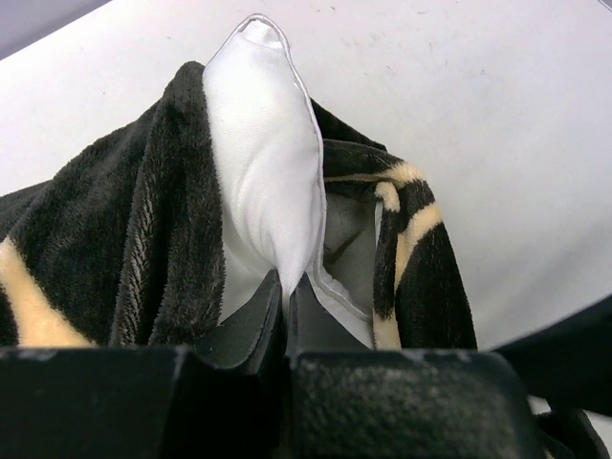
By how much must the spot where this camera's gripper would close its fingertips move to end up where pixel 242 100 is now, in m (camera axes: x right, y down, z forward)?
(-0.022, -0.076, 0.016)

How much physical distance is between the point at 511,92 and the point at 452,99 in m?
0.066

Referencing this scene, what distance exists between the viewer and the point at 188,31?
44.0cm

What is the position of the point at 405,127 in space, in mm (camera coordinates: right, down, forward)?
(109, -113, 399)

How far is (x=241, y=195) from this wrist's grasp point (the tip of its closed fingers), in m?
0.040

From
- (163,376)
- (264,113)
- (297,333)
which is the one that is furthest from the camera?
(264,113)

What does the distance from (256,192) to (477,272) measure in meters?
0.278

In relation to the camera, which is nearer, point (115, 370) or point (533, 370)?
point (115, 370)

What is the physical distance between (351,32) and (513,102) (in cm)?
19.8

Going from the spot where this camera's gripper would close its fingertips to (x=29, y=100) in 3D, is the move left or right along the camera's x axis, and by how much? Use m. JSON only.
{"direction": "left", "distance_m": 0.303}

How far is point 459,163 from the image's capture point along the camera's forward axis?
15.21 inches

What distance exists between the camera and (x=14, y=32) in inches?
16.42

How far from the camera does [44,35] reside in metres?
0.437

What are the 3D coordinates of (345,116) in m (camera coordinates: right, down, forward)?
(0.045, -0.127, 0.404)

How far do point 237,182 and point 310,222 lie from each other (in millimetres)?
36

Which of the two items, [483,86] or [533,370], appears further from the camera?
[483,86]

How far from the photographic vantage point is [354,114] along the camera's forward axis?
0.405 m

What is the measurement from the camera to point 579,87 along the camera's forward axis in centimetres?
40.9

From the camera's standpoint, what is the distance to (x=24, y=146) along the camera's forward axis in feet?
1.316

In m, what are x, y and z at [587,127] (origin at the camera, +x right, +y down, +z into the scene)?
(0.302, -0.113, 0.395)

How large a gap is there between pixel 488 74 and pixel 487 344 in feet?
0.960

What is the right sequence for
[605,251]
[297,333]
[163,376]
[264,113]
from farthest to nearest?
[605,251], [264,113], [297,333], [163,376]

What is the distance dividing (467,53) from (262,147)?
375 millimetres

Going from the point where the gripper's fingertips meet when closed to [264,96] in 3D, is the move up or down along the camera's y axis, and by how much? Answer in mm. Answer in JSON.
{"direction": "up", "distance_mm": 78}

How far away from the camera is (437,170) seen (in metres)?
0.385

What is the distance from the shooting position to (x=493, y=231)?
0.366 m

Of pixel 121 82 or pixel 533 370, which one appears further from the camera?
pixel 121 82
